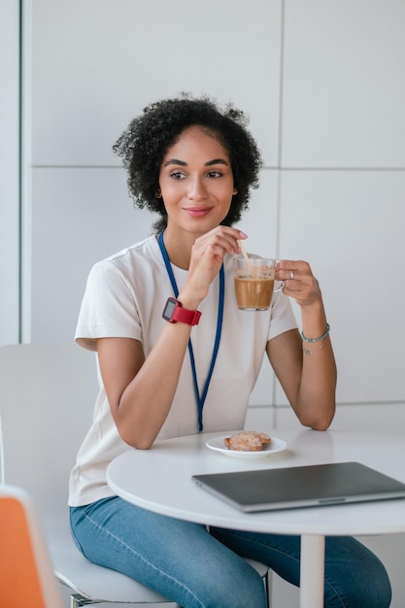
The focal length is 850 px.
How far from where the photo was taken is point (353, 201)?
9.62ft

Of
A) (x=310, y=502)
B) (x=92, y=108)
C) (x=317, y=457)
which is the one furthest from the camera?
(x=92, y=108)

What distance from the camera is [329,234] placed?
2916 millimetres

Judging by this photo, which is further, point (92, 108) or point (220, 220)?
point (92, 108)

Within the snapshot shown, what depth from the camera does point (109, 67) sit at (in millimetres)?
2689

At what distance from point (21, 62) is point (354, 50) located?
1.11 meters

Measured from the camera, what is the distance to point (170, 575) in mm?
1657

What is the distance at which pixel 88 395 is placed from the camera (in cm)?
229

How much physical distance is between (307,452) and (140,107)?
1378 mm

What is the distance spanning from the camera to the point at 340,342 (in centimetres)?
296

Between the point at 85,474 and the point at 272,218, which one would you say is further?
the point at 272,218

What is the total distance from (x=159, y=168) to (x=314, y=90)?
0.88 metres

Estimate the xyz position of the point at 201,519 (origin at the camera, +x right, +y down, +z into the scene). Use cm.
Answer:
(0, 35, 138)

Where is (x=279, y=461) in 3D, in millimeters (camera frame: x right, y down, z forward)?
(156, 320, 1723)

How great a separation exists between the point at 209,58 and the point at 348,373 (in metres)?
1.17

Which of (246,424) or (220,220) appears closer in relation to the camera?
(220,220)

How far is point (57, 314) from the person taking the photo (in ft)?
8.90

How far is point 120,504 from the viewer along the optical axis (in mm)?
1835

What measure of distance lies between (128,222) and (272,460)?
1.24 metres

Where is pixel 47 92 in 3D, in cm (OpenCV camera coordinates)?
(-48, -66, 264)

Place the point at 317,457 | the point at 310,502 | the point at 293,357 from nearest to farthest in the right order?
the point at 310,502 → the point at 317,457 → the point at 293,357

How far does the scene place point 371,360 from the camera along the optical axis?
3.00 meters

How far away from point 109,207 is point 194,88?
0.48 meters
